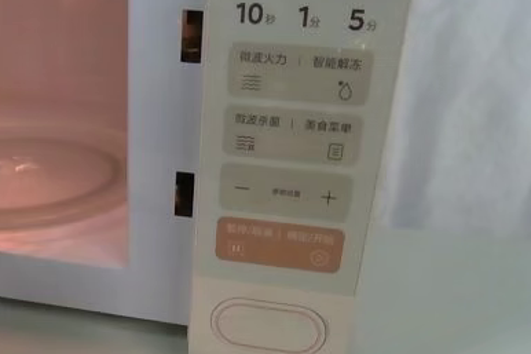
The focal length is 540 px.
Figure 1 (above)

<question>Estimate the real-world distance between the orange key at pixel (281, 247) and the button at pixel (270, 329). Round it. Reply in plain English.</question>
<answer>distance from the orange key at pixel (281, 247) to the button at pixel (270, 329) is roughly 5cm</answer>
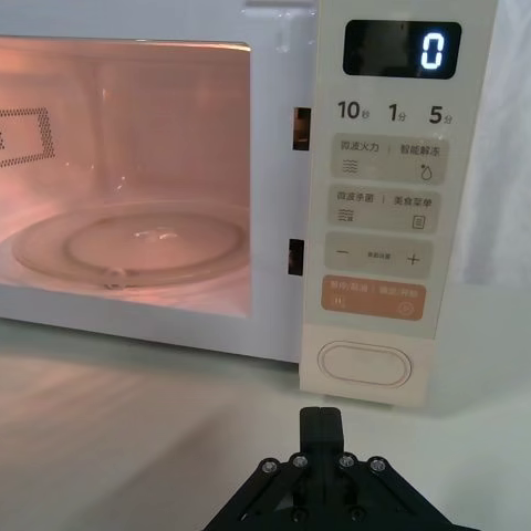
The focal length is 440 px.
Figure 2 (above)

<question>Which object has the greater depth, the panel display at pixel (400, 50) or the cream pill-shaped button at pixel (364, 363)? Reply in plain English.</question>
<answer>Between the panel display at pixel (400, 50) and the cream pill-shaped button at pixel (364, 363), the more distant from the lens is the cream pill-shaped button.</answer>
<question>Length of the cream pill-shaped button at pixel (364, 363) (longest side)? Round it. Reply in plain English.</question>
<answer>In real life, the cream pill-shaped button at pixel (364, 363) is about 6cm long.</answer>
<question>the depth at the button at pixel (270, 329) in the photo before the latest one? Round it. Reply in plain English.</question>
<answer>The camera is separated from the button at pixel (270, 329) in the photo before the latest one by 27cm.</answer>
